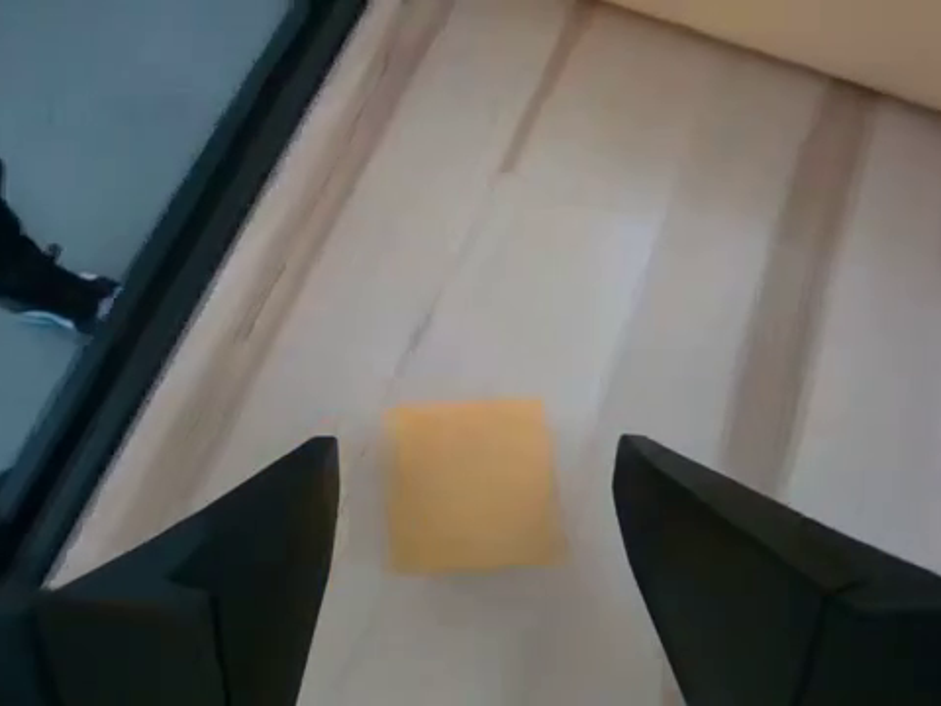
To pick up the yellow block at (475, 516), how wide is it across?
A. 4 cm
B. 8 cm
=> A
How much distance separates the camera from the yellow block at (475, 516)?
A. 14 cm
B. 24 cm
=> A
